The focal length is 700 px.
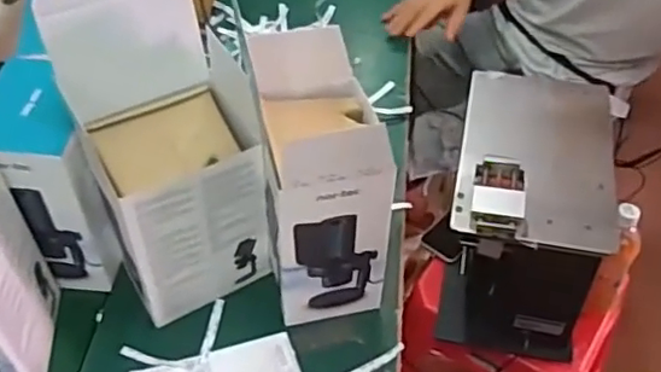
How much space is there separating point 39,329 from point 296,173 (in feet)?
1.164

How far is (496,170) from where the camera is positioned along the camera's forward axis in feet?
3.138

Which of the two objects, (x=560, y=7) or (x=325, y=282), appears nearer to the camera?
(x=325, y=282)

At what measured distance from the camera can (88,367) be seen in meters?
0.789

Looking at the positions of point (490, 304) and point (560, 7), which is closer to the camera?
point (490, 304)

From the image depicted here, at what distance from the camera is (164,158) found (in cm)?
68.6

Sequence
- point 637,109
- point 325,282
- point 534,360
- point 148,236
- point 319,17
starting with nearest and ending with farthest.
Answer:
point 148,236
point 325,282
point 534,360
point 319,17
point 637,109

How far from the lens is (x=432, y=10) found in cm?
119.6

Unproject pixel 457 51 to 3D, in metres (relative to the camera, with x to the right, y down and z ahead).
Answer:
(0.274, -0.289, 1.503)

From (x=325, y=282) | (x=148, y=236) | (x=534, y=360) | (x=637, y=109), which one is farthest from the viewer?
(x=637, y=109)

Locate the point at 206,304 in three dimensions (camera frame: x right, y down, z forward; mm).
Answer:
(-148, 142, 840)

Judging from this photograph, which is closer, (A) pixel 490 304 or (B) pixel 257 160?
(B) pixel 257 160

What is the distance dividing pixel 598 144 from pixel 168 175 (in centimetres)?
63.4

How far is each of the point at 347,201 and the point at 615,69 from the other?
0.905 meters

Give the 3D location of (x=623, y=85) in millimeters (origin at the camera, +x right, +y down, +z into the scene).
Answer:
(580, -200, 1386)

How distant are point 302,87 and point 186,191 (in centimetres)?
17.9

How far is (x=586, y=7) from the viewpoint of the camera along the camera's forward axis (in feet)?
4.122

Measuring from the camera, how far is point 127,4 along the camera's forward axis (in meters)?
0.663

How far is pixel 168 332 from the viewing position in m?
0.814

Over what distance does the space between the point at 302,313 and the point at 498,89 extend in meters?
0.506

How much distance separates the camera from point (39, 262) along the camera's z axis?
0.792 metres

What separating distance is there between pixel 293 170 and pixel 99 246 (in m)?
0.303

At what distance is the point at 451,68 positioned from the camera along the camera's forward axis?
4.948 ft
